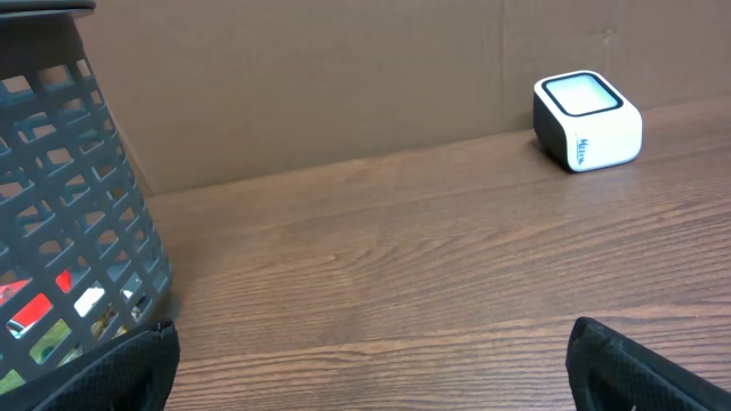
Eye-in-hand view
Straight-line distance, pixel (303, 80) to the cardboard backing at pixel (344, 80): 2.6 in.
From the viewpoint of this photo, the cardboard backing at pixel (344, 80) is 22.9 in away.
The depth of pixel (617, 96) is 17.7 in.
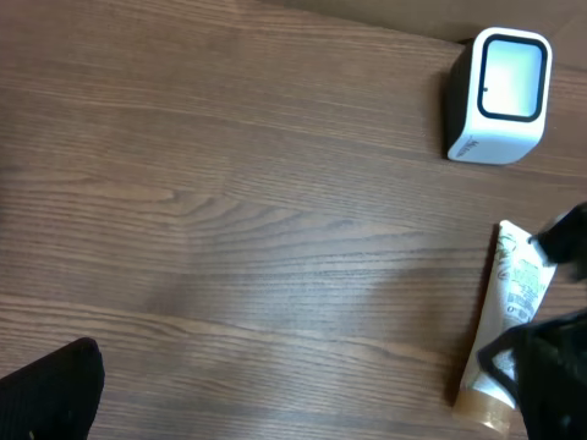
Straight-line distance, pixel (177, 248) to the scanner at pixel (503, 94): 14.4 in.
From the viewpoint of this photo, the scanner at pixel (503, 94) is 15.8 in away.
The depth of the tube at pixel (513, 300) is 16.1 in.
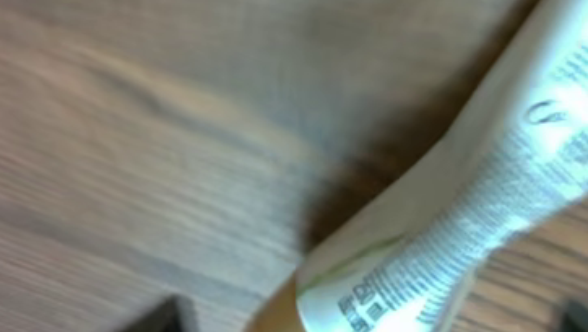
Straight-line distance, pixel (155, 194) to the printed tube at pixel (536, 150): 5.2 in.
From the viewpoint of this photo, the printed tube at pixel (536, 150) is 4.7 in away.
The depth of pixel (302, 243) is 7.5 in.
